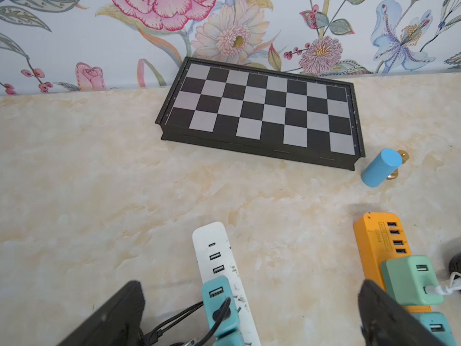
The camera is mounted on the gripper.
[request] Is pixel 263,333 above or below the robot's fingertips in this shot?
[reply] Below.
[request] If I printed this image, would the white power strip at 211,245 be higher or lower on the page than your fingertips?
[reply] Higher.
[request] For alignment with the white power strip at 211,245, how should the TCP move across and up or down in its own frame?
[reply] Left by 47 mm, down by 113 mm.
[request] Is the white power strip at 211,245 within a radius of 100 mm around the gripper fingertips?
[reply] No.
